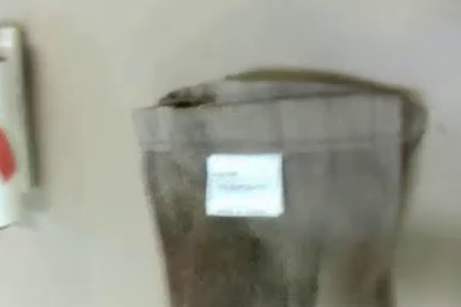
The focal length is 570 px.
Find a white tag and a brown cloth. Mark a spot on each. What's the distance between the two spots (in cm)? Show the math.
White tag: pixel (243, 183), depth ≈ 23.8 cm
Brown cloth: pixel (267, 292), depth ≈ 24.6 cm
Offset in the image plane ≈ 5.0 cm
Depth offset = 24.6 − 23.8 = 0.8 cm
Straight-line distance = √(offset in the image plane² + depth offset²) = √(5.0² + 0.8²) = 5.1 cm
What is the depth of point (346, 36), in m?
0.216
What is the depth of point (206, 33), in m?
0.261
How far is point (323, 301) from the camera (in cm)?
23.6
